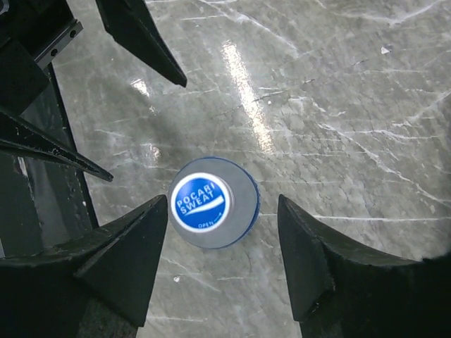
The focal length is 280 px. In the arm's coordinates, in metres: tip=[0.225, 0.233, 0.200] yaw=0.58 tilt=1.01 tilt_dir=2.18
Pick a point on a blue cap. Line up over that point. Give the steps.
Blue cap: pixel (201, 200)
Where the gripper would land: (220, 201)
Gap right in the image: about -0.009 m
Gap up in the image: about 0.001 m
Image right, in the arm's axes = (cos(yaw), sin(yaw)) = (cos(0.58), sin(0.58)) = (0.836, 0.548)
Image up, in the arm's axes = (-sin(yaw), cos(yaw)) = (-0.548, 0.836)
Move = gap right * image right + gap up * image up = -0.009 * (0.836, 0.548) + 0.001 * (-0.548, 0.836) = (-0.008, -0.004) m
Goal = tip + move = (0.225, 0.233) + (-0.008, -0.004) = (0.217, 0.229) m
Distance to move = sqrt((-0.008)^2 + (-0.004)^2) = 0.009 m
Lined up to begin with (within 0.02 m)? 0.009 < 0.02, so yes
